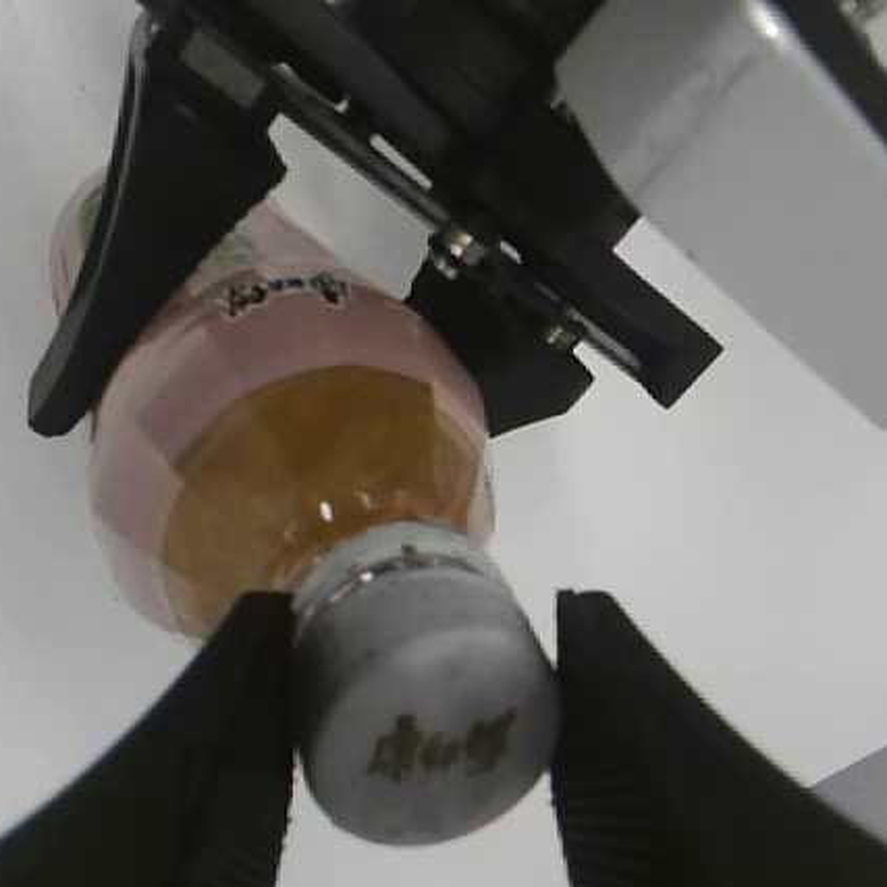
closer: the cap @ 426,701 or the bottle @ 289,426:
the cap
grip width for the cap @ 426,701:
2.8 centimeters
